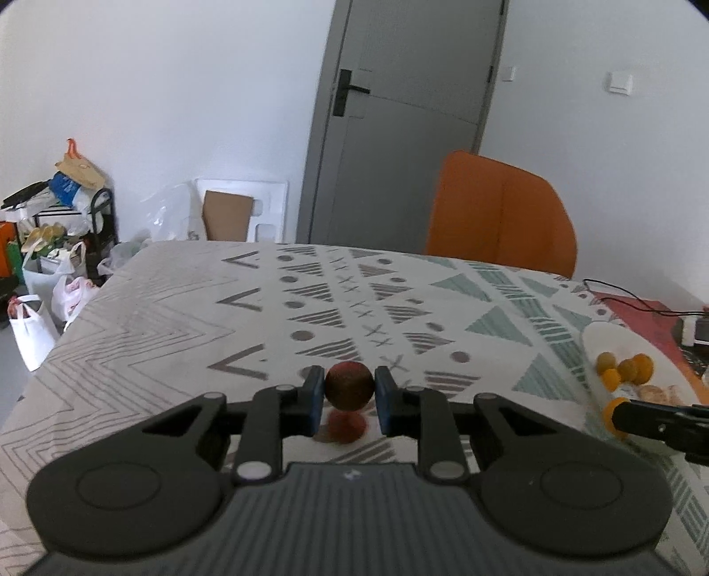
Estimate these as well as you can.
The depth at the tabletop @ x=177, y=310 is 10.4 inches.
The surface at x=627, y=364 is at a depth of 10.5 inches.
Of the surface at x=166, y=302 and the dark red fruit @ x=349, y=384, the camera is farther from the surface at x=166, y=302.
Of the surface at x=355, y=398 and the surface at x=216, y=335, the one with the larger depth is the surface at x=216, y=335.
The dark red fruit @ x=349, y=384 lies at a distance from the tabletop @ x=177, y=310 of about 8.0 inches.
The distance from the camera to the surface at x=511, y=205 is 29.2 inches.
Of the surface at x=504, y=196 and the surface at x=203, y=247, the shallower in depth is the surface at x=203, y=247.
